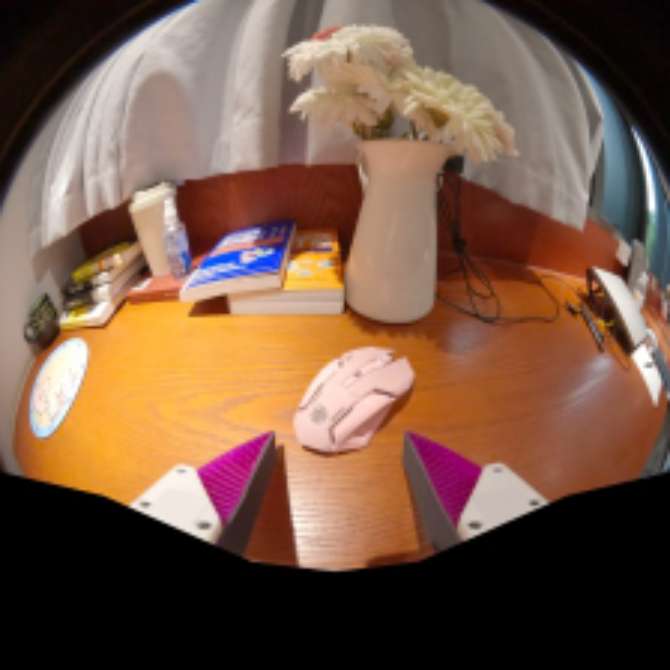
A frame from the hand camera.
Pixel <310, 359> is 0mm above the table.
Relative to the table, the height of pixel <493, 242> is 46mm.
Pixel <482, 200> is 136mm above the table.
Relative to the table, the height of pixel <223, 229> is 59mm.
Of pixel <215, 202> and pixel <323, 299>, pixel <323, 299> is lower.
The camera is 202mm above the table.
